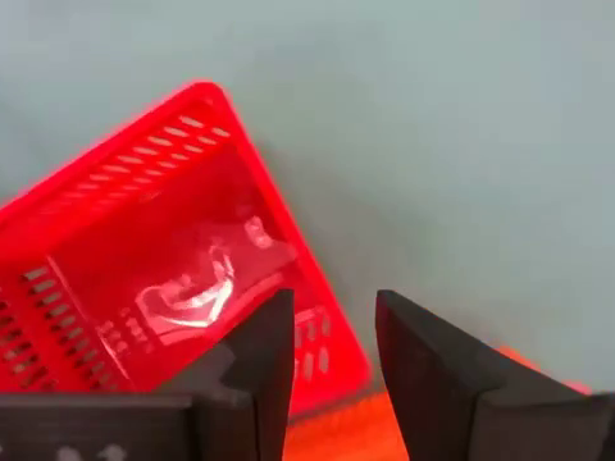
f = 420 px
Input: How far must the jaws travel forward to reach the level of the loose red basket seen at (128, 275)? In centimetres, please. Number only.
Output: 9.2
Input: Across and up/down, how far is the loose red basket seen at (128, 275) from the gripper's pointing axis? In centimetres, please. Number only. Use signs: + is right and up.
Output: -9.6, -3.5
